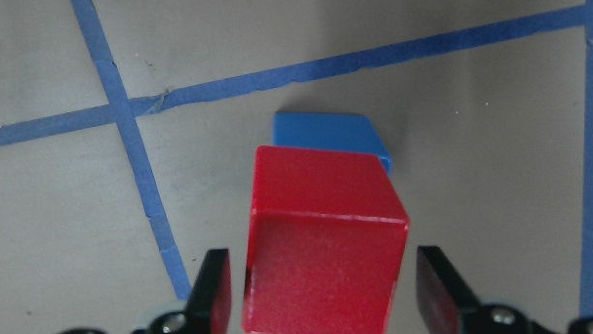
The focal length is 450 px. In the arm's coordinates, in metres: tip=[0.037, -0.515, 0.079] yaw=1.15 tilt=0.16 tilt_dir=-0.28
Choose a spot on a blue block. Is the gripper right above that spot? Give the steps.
Blue block: pixel (333, 132)
Spot straight below the gripper: (322, 269)
Offset right in the picture ≈ 0.010 m
Offset up in the picture ≈ 0.031 m
Picture right, in the arm's axes = (cos(yaw), sin(yaw)) = (cos(1.15), sin(1.15)) = (0.408, 0.913)
Picture up, in the arm's axes = (-sin(yaw), cos(yaw)) = (-0.913, 0.408)
Move = offset right × picture right + offset up × picture up = 0.010 × (0.408, 0.913) + 0.031 × (-0.913, 0.408) = (-0.024, 0.022) m
New position = tip + move = (0.037, -0.515) + (-0.024, 0.022) = (0.013, -0.493) m
Distance to move = √((-0.024)² + 0.022²) = 0.033 m
Lined up (within 0.02 m)? 0.033 ≥ 0.02, so no
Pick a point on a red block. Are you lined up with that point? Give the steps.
Red block: pixel (329, 218)
Spot straight below the gripper: (322, 269)
Offset right in the picture ≈ 0.000 m
Offset up in the picture ≈ 0.029 m
Picture right, in the arm's axes = (cos(yaw), sin(yaw)) = (cos(1.15), sin(1.15)) = (0.408, 0.913)
Picture up, in the arm's axes = (-sin(yaw), cos(yaw)) = (-0.913, 0.408)
Move = offset right × picture right + offset up × picture up = 0.000 × (0.408, 0.913) + 0.029 × (-0.913, 0.408) = (-0.026, 0.012) m
New position = tip + move = (0.037, -0.515) + (-0.026, 0.012) = (0.011, -0.503) m
Distance to move = √((-0.026)² + 0.012²) = 0.029 m
Lined up (within 0.02 m)? 0.029 ≥ 0.02, so no
